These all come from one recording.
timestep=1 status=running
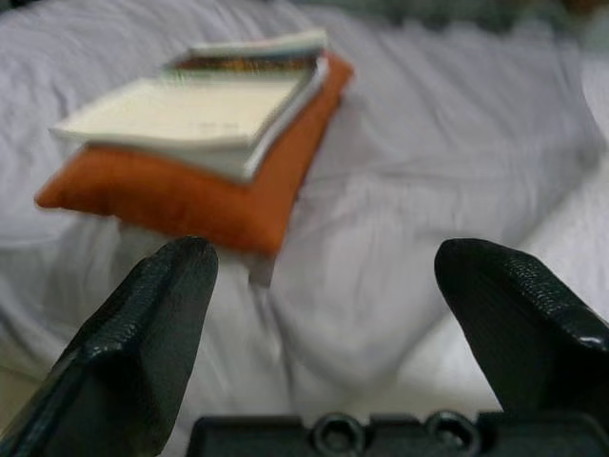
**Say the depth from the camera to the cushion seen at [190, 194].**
32.3 cm

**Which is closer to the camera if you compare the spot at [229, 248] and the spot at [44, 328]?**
the spot at [229, 248]

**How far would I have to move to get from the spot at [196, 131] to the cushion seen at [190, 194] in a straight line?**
5.9 cm

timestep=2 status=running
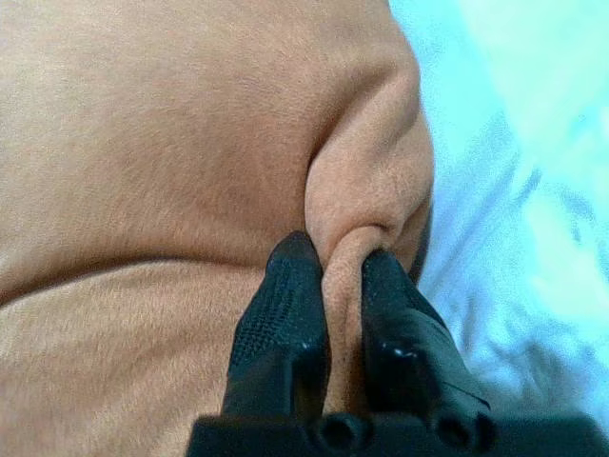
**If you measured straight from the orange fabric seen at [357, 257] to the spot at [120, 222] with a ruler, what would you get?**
6.2 cm

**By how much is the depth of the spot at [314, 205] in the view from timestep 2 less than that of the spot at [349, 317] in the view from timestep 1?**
24.3 cm

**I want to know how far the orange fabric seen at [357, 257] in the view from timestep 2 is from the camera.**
8.2 cm

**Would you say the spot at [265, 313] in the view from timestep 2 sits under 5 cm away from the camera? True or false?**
false

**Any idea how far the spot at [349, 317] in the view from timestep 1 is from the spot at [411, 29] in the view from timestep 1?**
87.0 cm

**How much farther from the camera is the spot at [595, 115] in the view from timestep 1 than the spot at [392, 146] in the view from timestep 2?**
61.3 cm

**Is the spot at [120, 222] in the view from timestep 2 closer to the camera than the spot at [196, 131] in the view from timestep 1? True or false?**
true

